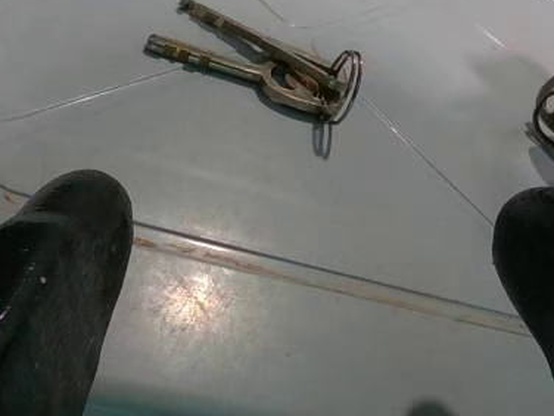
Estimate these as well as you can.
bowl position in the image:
no bowl in view
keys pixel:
(271, 68)
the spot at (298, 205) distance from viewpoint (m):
0.140
